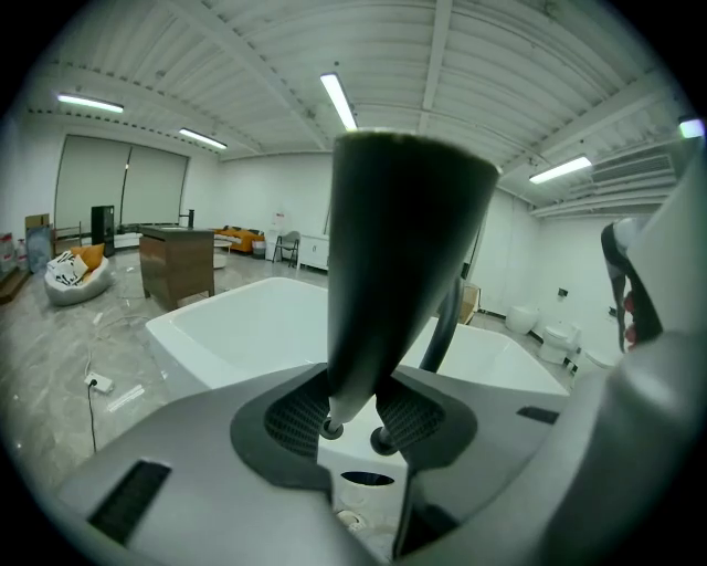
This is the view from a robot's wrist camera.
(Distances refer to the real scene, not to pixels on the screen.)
**Straight-line distance, the spot at x=360, y=305 to the spot at x=453, y=347? No need to be exact.**
1.0 meters

**Find the distance between the spot at x=475, y=271 and the camera. No need to be exact.**
3.2 meters

**Relative to the spot at x=453, y=347, how far back does the spot at x=257, y=257 sit? No need to be exact.**
2.8 meters

**Work out how far the spot at x=491, y=268 is from the camera's viewpoint. No need to be exact.**
3.1 meters

**I'd like to know the distance between the spot at x=206, y=224 and the spot at x=475, y=271. No need to be exact.**
7.6 meters

**How distant is the spot at x=257, y=257 from the spot at x=498, y=244? No need to be exact.**
5.5 meters

**How far back from the lens is the spot at x=206, y=224? No need to be exact.**
4.1 meters

**From the camera, how far is the spot at x=498, y=244? No need to be exact.**
3.0 meters

